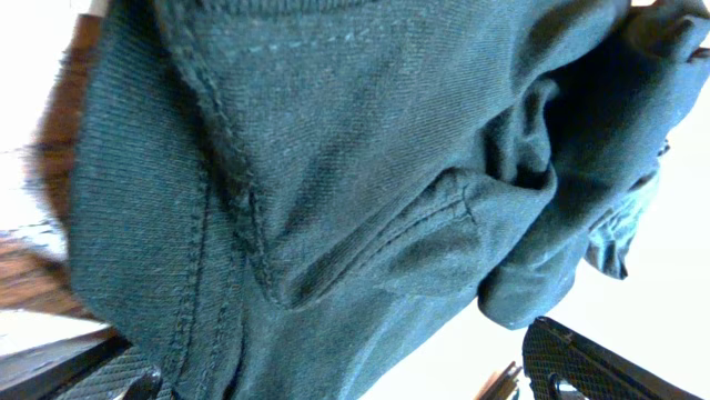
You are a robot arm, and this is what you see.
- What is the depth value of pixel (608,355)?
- 6.9 cm.
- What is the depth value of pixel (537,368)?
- 8.9 cm.
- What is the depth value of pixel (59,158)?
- 6.2 cm.
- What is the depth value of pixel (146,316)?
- 7.3 cm.
